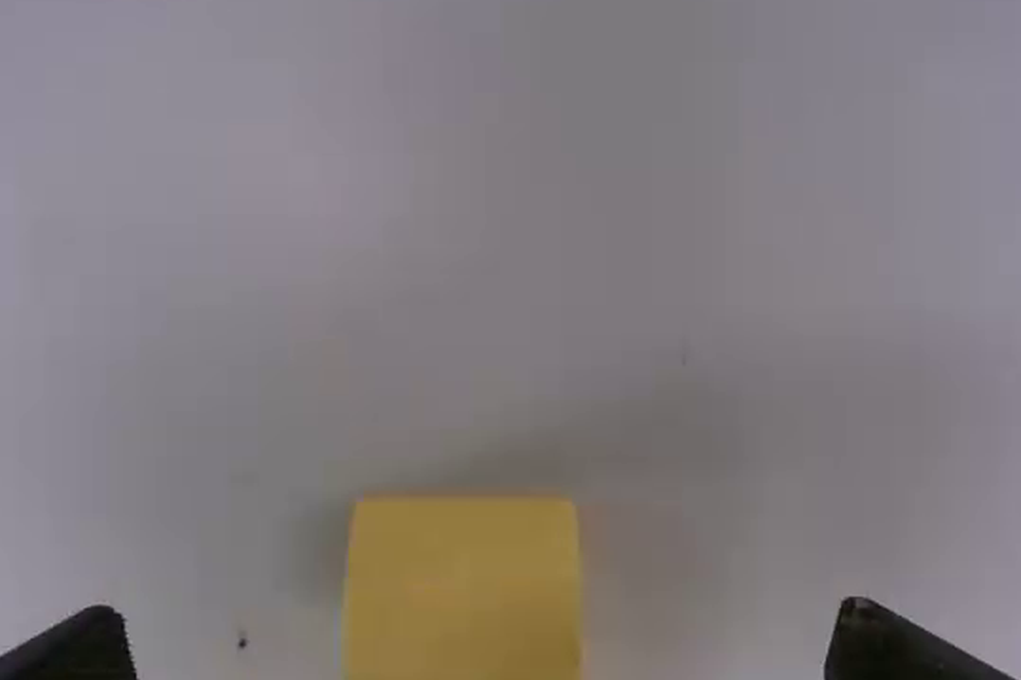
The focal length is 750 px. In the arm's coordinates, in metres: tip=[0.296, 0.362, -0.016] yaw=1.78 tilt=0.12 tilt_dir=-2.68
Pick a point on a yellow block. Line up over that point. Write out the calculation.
Yellow block: at (463, 603)
Where the gripper would land: (477, 646)
Gap right in the picture ~ -0.002 m
Gap up in the picture ~ 0.008 m
Picture right, in the arm's axes = (cos(yaw), sin(yaw)) = (cos(1.78), sin(1.78)) = (-0.208, 0.978)
Picture up, in the arm's axes = (-sin(yaw), cos(yaw)) = (-0.978, -0.208)
Move = gap right * picture right + gap up * picture up = -0.002 * (-0.208, 0.978) + 0.008 * (-0.978, -0.208) = (-0.007, -0.004) m
Goal = tip + move = (0.296, 0.362) + (-0.007, -0.004) = (0.289, 0.358) m
Distance to move = sqrt((-0.007)**2 + (-0.004)**2) = 0.008 m
Lined up to begin with (within 0.02 m)? 0.008 < 0.02, so yes
